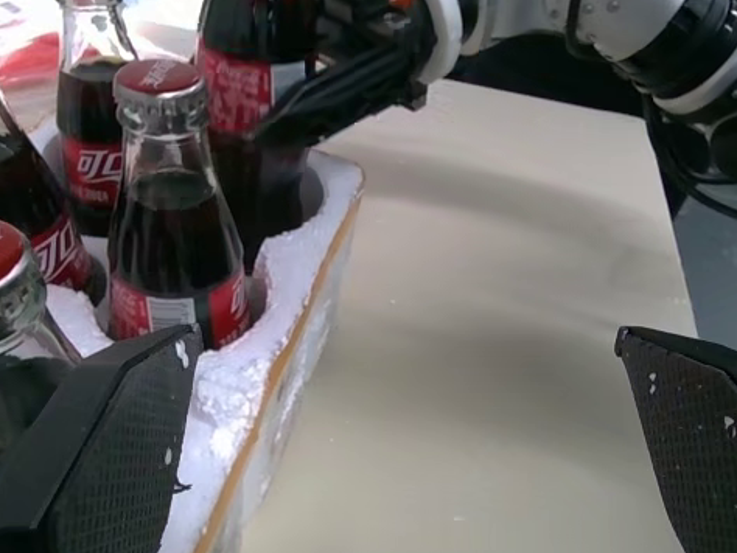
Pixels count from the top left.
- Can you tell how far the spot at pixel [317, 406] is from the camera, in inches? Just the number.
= 12.5
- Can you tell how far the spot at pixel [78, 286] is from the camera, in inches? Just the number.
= 9.8
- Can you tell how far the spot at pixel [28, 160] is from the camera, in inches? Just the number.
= 8.7
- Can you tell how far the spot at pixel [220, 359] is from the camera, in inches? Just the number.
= 8.3
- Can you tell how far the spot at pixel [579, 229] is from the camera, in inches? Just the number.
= 18.9
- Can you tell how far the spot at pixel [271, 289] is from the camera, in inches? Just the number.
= 9.5
